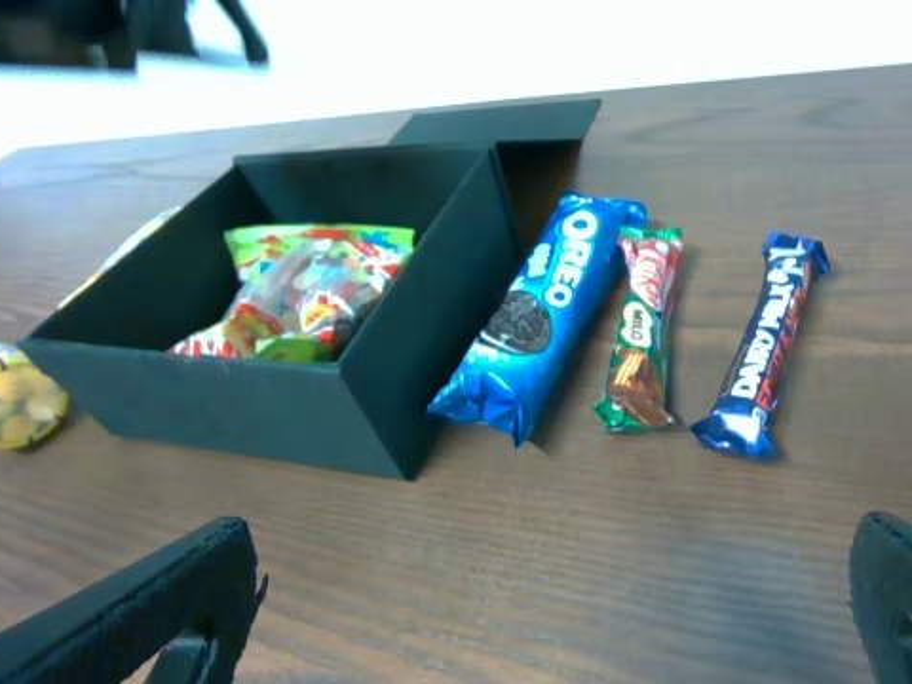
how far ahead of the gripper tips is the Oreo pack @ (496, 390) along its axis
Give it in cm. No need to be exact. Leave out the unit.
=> 17
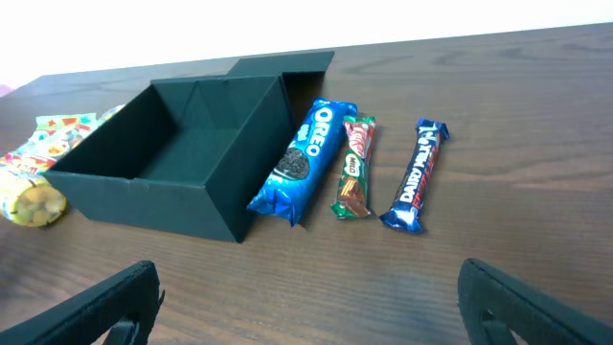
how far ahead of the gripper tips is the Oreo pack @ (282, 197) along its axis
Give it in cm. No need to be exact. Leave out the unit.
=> 17
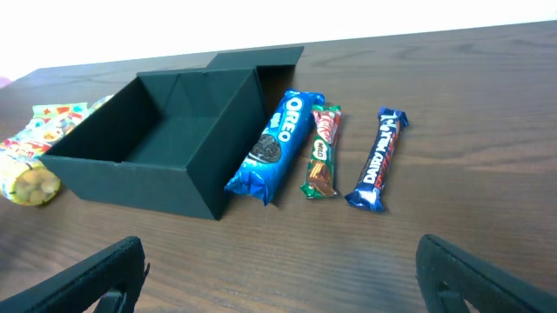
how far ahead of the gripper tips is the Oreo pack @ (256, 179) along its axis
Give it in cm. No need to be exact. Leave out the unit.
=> 17
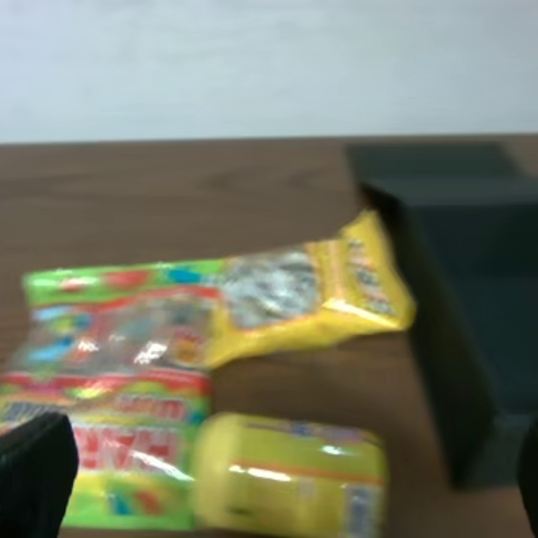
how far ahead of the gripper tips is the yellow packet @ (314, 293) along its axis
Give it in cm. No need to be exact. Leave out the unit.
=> 24
